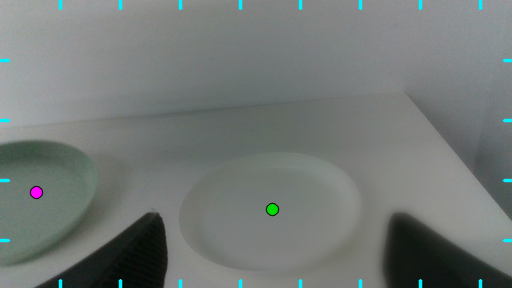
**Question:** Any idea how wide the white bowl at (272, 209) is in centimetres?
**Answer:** 17.7

